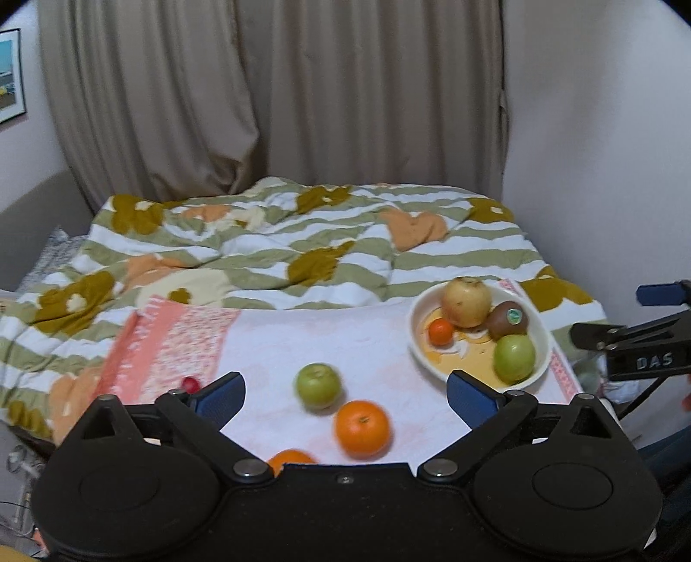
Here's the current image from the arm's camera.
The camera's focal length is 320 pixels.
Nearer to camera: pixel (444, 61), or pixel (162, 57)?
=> Pixel (162, 57).
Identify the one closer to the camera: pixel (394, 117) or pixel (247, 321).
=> Pixel (247, 321).
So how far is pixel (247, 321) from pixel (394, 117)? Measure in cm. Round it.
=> 118 centimetres.
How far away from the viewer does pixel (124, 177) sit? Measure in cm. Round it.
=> 122 centimetres.
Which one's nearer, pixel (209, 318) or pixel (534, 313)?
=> Pixel (534, 313).
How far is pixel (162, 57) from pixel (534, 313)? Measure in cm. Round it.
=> 151 centimetres.
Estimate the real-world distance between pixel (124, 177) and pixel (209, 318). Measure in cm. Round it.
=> 129 centimetres.
